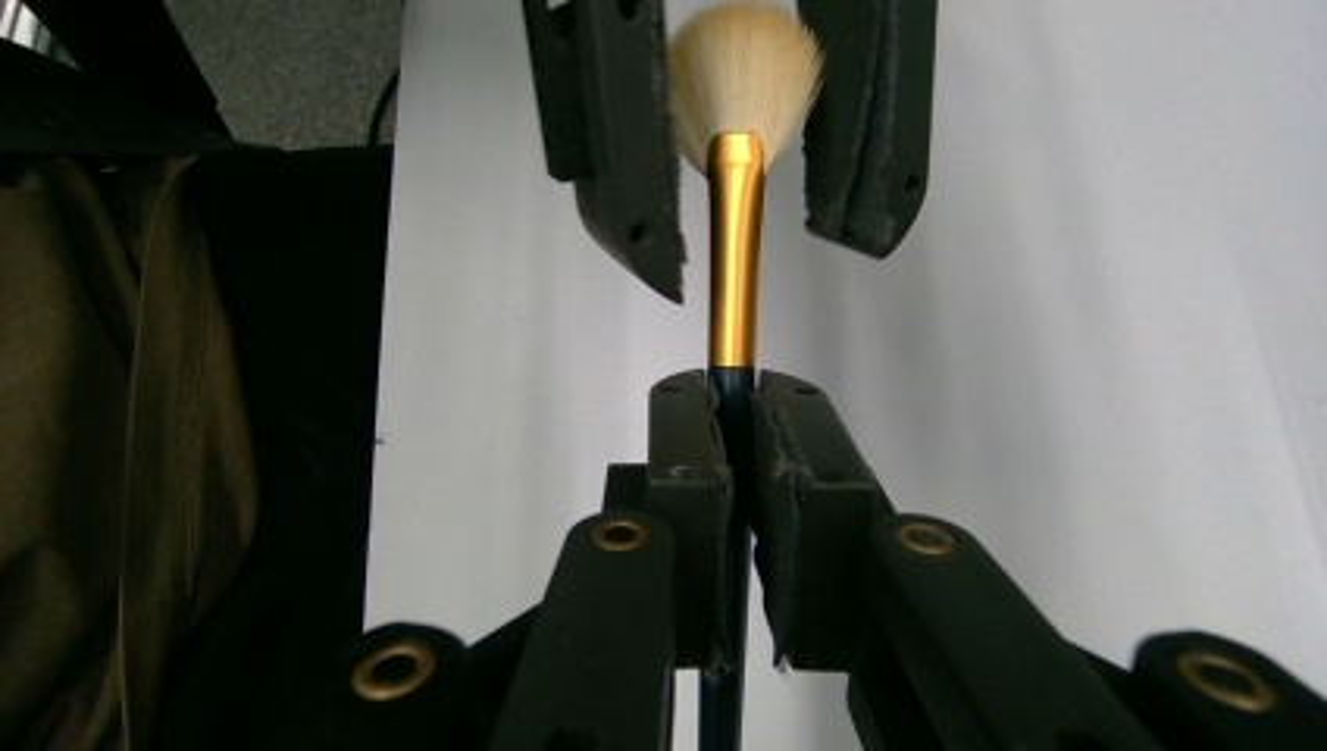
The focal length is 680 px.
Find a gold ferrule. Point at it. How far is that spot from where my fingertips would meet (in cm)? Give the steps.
Where the fingertips would meet: at (716, 415), depth ≈ 11.2 cm
Gold ferrule: at (733, 170), depth ≈ 8.8 cm
Ahead = object depth - fingertip depth = 8.8 - 11.2 = -2.4 cm
Right of the fingertips ≈ 0.0 cm
Down from the fingertips ≈ -3.3 cm
Straight-line distance = √(ahead² + right² + down²) = √((-2.4)² + 0.0² + (-3.3)²) = 4.1 cm
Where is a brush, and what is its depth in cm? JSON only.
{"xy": [743, 54], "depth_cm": 8.6}
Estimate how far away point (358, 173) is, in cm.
37.1
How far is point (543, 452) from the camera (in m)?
0.212
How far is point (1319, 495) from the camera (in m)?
0.210
